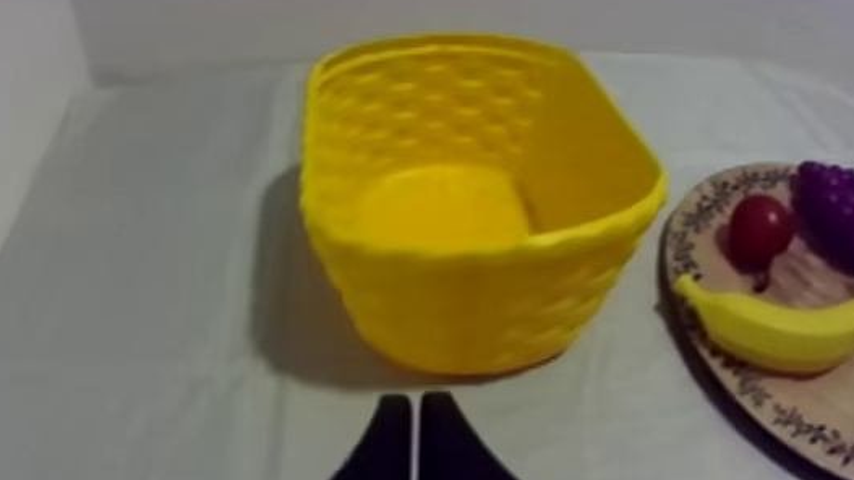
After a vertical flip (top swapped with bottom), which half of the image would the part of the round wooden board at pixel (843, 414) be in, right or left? right
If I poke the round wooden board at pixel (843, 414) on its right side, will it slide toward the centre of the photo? yes
